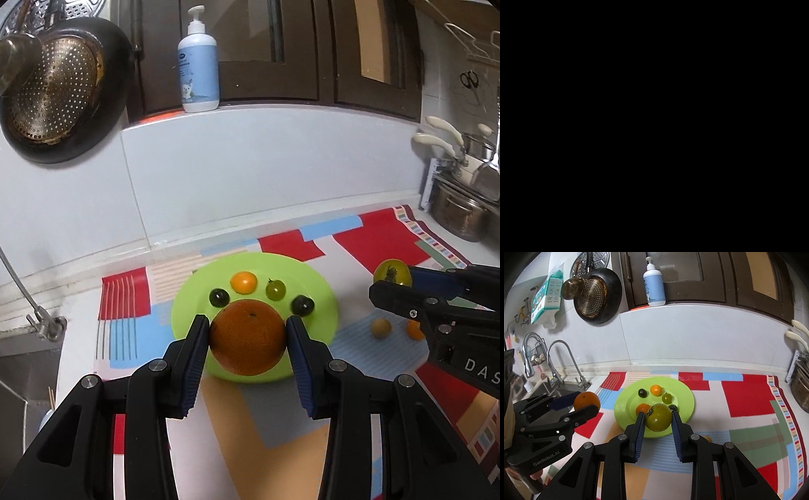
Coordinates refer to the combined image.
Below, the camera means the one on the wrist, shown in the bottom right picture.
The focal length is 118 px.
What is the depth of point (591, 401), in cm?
13.8
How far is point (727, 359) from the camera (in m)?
0.357
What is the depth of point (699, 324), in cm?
31.1
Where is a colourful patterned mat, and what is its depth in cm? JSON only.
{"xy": [742, 396], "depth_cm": 29.4}
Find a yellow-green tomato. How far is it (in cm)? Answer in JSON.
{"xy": [659, 418], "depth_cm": 10.6}
